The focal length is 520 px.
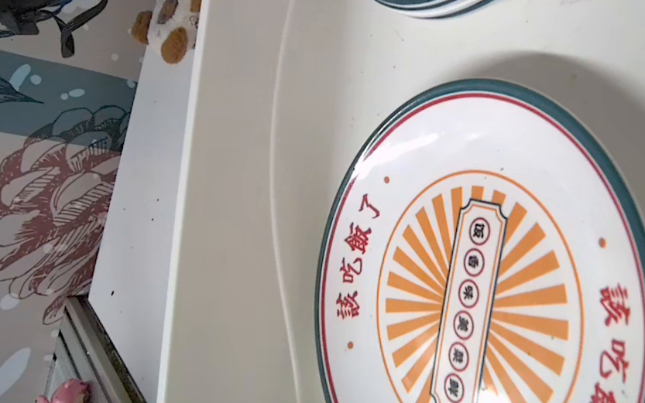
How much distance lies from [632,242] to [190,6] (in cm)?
43.9

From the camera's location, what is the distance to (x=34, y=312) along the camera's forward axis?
74.1 centimetres

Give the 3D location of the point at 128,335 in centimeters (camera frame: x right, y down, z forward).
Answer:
(-18.2, 12.1, 57.8)

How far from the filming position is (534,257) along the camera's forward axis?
19.5cm

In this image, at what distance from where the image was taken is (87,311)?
0.729m

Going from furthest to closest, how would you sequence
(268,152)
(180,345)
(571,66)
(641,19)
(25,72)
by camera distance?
(25,72)
(268,152)
(180,345)
(571,66)
(641,19)

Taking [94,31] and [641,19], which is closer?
[641,19]

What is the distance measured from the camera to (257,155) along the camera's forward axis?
0.996 feet

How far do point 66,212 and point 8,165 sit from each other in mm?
81

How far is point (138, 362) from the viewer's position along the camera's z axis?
54.8 centimetres

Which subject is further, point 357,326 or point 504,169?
point 357,326

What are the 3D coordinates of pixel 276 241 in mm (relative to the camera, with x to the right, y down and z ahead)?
(-22, 20, 306)

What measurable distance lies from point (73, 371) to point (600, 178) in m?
0.677

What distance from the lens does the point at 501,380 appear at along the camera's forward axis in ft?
0.677

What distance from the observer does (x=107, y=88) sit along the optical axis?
27.82 inches

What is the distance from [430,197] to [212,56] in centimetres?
13.6

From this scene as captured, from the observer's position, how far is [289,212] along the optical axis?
31.1 cm

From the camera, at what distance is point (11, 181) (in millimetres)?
686

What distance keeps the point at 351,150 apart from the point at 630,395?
203mm

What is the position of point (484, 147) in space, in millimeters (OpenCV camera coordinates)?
(72, -23, 220)

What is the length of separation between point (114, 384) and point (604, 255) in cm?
54.3

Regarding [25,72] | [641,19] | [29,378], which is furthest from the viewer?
[29,378]

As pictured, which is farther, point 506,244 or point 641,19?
point 506,244
